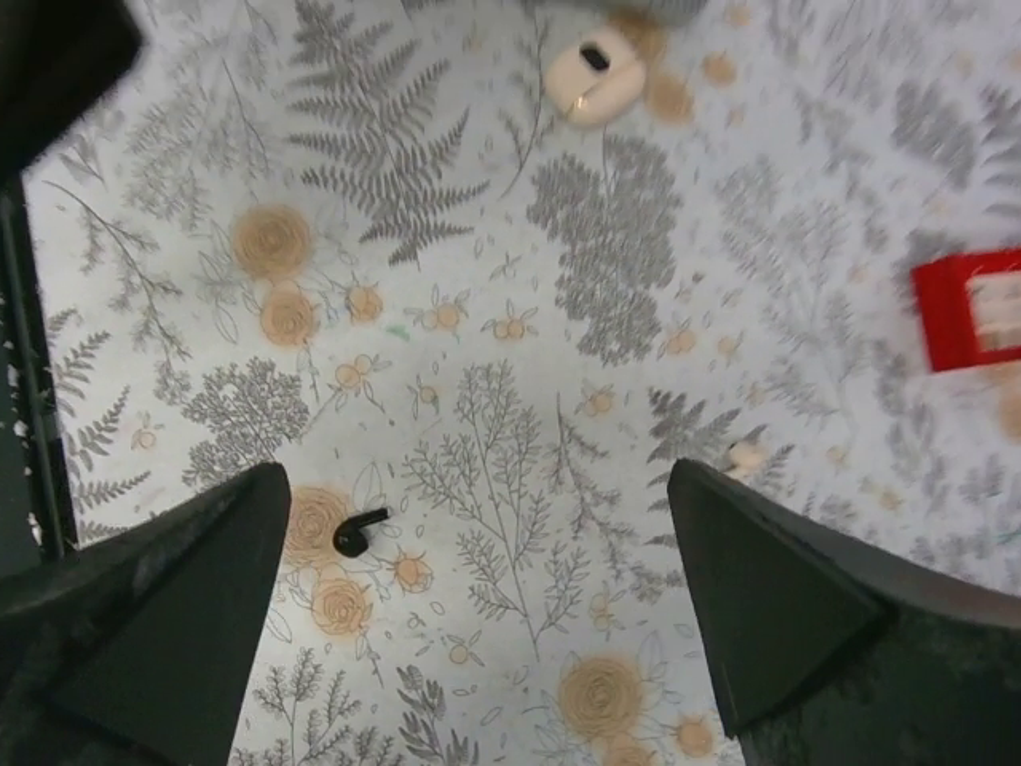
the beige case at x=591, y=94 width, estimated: 0.05 meters
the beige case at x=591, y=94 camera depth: 0.37 meters
